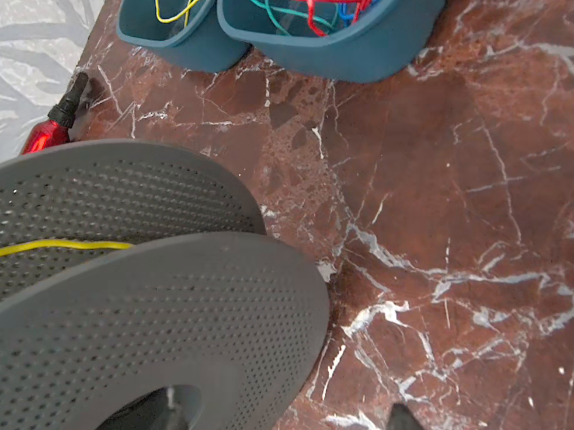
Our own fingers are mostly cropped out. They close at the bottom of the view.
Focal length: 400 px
Quick check: fingertips to the blue bin near (371,48), along the approach axis, how far? [mm] Leave out the unit. Answer: 181
Going by the picture from the wrist, should the gripper shift up or shift down to point at the blue bin near (371,48)? Answer: up
The blue bin near (371,48) on the left side of the tool? Answer: No.
